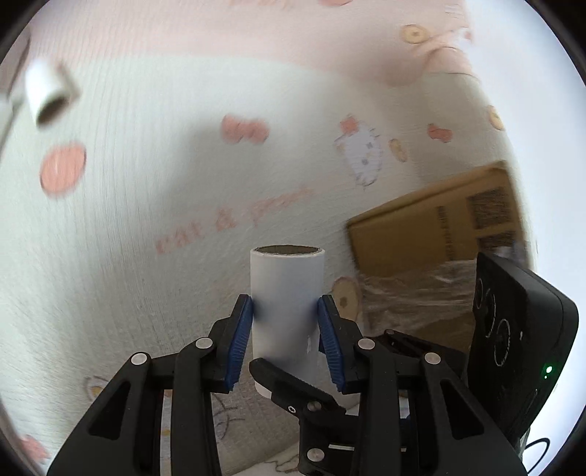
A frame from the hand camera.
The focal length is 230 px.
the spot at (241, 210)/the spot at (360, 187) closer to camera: the spot at (241, 210)
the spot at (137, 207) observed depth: 15.0 centimetres
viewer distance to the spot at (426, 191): 17.7 centimetres
